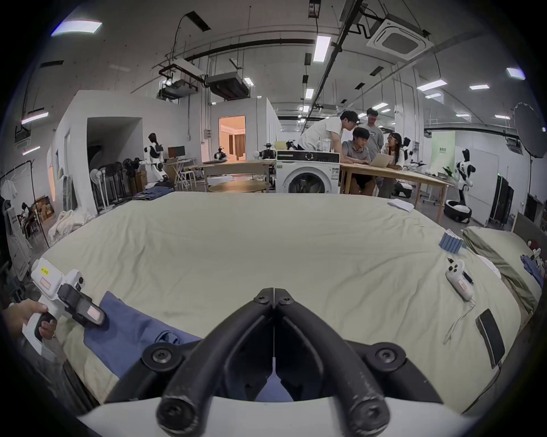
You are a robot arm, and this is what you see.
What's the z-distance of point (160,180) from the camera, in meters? 3.133
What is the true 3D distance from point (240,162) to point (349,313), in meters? 1.531
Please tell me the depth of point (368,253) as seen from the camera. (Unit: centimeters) 38.7
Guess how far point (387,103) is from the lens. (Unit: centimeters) 460.5
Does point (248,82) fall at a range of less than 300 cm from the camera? No
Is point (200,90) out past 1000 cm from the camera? No
